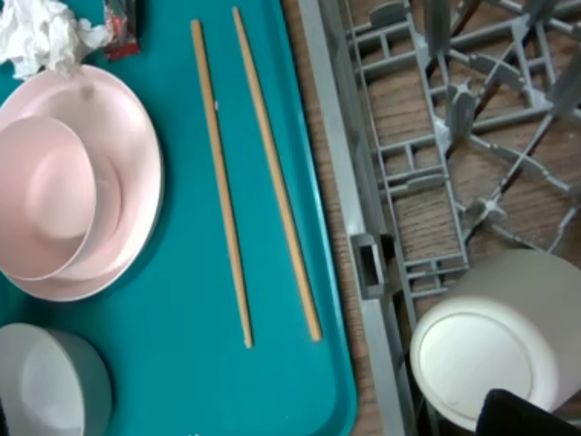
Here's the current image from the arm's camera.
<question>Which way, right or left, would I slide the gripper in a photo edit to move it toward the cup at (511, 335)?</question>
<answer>right</answer>
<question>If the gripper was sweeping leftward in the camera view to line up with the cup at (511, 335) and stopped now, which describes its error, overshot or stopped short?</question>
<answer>overshot</answer>
